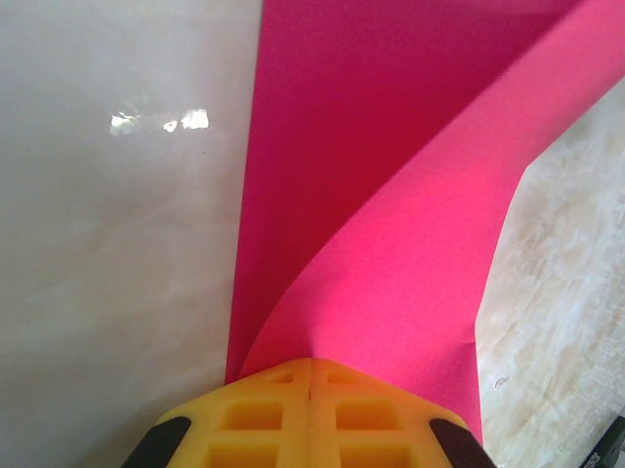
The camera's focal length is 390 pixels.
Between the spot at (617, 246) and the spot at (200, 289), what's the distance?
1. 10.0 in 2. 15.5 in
1
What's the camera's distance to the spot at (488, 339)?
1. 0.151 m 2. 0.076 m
1
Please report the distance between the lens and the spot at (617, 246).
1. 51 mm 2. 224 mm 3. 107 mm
2
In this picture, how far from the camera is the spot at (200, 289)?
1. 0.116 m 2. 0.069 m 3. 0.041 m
2
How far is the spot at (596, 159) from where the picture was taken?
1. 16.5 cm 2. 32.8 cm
1
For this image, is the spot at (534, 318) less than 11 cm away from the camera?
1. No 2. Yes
1
